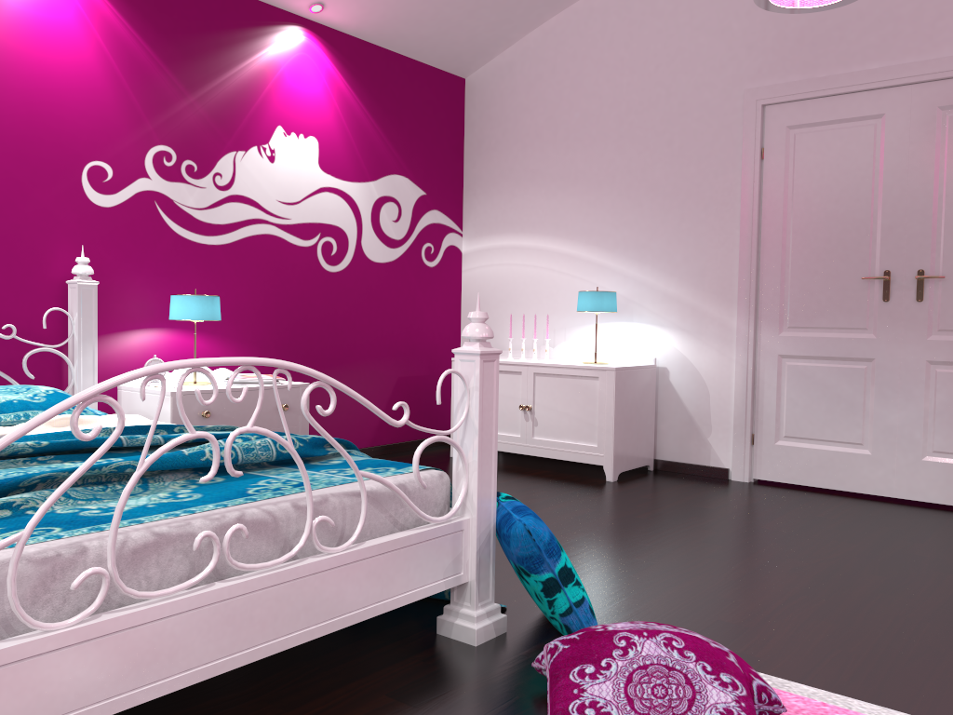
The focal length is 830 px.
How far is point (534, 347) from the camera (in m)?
5.006
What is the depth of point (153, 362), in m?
3.673
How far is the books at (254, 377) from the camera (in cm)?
399.1
